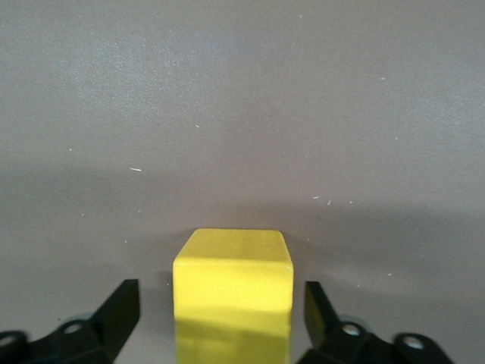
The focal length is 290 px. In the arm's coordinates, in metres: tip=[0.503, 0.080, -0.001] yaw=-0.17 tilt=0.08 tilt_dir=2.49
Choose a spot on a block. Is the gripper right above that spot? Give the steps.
Block: at (233, 274)
Going straight down, the gripper lands at: (225, 289)
Error right in the picture: about 0.009 m
Error up in the picture: about 0.030 m
Picture right, in the arm's axes = (cos(yaw), sin(yaw)) = (cos(-0.17), sin(-0.17)) = (0.986, -0.169)
Picture up, in the arm's axes = (-sin(yaw), cos(yaw)) = (0.169, 0.986)
Move = error right * picture right + error up * picture up = 0.009 * (0.986, -0.169) + 0.030 * (0.169, 0.986) = (0.014, 0.028) m
Goal = tip + move = (0.503, 0.080) + (0.014, 0.028) = (0.517, 0.108) m
Length of the move = sqrt(0.014^2 + 0.028^2) = 0.031 m
Lined up (within 0.02 m)? 0.031 >= 0.02, so no
